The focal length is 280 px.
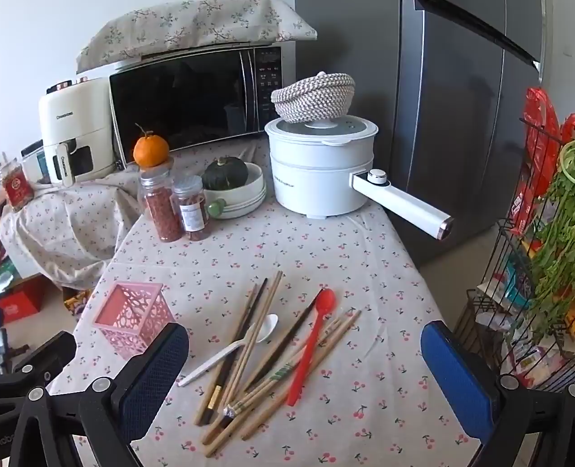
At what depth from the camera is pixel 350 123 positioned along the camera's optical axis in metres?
0.56

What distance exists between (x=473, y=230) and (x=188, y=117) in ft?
3.53

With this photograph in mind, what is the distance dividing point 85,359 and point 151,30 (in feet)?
2.20

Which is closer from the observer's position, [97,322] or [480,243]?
[97,322]

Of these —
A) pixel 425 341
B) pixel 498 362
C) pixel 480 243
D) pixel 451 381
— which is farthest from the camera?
pixel 480 243

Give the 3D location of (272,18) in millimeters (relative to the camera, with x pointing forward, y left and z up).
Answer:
(546, 49, 541)

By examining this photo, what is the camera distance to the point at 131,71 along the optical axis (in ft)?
1.65

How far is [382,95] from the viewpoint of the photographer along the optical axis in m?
0.60

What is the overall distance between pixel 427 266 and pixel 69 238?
3.708 feet

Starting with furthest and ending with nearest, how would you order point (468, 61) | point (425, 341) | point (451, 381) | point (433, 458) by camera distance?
point (468, 61)
point (433, 458)
point (425, 341)
point (451, 381)

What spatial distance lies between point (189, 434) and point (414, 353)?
0.29 m

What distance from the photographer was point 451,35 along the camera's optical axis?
0.44m

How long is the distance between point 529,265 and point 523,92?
2.805ft

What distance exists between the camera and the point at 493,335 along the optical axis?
38.5 cm

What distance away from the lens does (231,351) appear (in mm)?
326

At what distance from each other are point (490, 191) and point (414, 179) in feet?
1.69

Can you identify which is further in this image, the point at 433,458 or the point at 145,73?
the point at 145,73

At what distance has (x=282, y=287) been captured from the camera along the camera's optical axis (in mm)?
435

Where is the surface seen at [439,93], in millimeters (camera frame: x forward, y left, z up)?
(512, -343, 330)

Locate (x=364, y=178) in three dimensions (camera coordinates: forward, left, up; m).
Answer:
(0.492, -0.141, 0.101)

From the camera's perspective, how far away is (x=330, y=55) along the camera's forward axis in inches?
28.38

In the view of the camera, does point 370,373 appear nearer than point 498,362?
Yes

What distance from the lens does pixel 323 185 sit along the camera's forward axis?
525 millimetres
